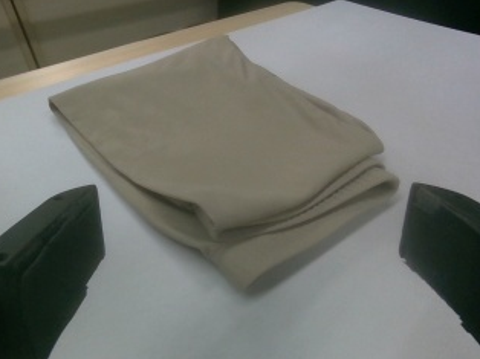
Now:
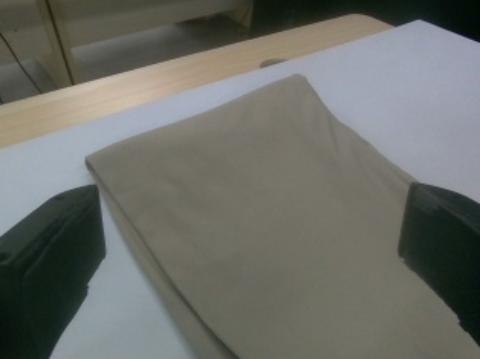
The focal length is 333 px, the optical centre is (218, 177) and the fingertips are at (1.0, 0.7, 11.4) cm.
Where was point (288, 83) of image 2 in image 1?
[213, 40]
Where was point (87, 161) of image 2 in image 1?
[50, 101]
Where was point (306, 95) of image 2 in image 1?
[226, 46]
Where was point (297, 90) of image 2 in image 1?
[219, 44]
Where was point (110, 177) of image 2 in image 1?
[69, 110]
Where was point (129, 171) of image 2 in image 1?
[83, 104]
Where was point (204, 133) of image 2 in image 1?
[142, 75]
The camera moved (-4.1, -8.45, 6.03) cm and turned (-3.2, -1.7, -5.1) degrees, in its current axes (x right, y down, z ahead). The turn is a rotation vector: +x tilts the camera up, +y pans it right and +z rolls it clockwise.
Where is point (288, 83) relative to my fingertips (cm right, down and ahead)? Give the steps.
In image 1: (213, 40)
Lens distortion: small
Corrected for the turn = (213, 40) rotated by (3.2, 1.7, 5.1) degrees = (236, 18)
Parallax in y = 18 − 83 = -65 px
Pixels from centre = 18 − 177 = -159 px
Depth = (focal length × move down − pixels from centre × move ahead) / parallax = (333 × (-8.45) − (-159) × 6.03) / (-65) = (-2813.85 − (-958.77)) / (-65) = -1855.08 / (-65) = 28.5 cm
Right of the camera = (x − centre x) × depth / focal length = (288 − 218) × 28.5 / 333 = 6.0 cm
Down from the camera = (y − centre y) × depth / focal length = (83 − 177) × 28.5 / 333 = -8.0 cm
Offset = (right, down, depth) − fingertips = (6.0, -8.0, 28.5) − (1.0, 0.7, 11.4) = (5.0, -8.7, 17.1) cm
Between the fingers? no
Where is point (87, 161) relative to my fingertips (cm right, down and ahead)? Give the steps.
In image 1: (50, 101)
Lens distortion: small
Corrected for the turn = (50, 101) rotated by (3.2, 1.7, 5.1) degrees = (68, 68)
Parallax in y = 68 − 161 = -93 px
Pixels from centre = 68 − 177 = -109 px
Depth = (focal length × move down − pixels from centre × move ahead) / parallax = (333 × (-8.45) − (-109) × 6.03) / (-93) = (-2813.85 − (-657.27)) / (-93) = -2156.58 / (-93) = 23.2 cm
Right of the camera = (x − centre x) × depth / focal length = (87 − 218) × 23.2 / 333 = -9.1 cm
Down from the camera = (y − centre y) × depth / focal length = (161 − 177) × 23.2 / 333 = -1.1 cm
Offset = (right, down, depth) − fingertips = (-9.1, -1.1, 23.2) − (1.0, 0.7, 11.4) = (-10.1, -1.8, 11.8) cm
Between the fingers? no
